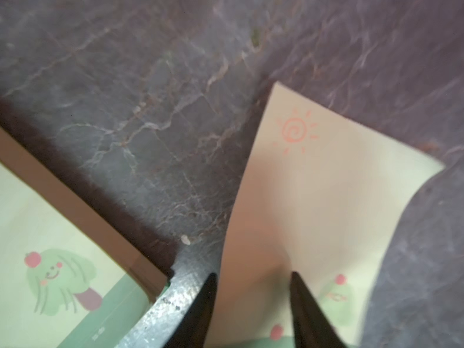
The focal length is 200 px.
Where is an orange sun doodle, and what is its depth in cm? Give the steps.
Position in the image: (296, 134)
Endpoints: (280, 135), (312, 128)
Span in the image = sqrt((312 - 280)^2 + (135 - 128)^2) = 33 px
True span: about 1.6 cm
Depth = focal length * true span / span in the image = 200 * 1.6 / 33 = 9.7 cm
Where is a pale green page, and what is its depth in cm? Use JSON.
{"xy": [331, 182], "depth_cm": 10.0}
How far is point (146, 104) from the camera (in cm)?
9.2
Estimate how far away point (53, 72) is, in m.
0.088
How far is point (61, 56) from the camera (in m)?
0.087
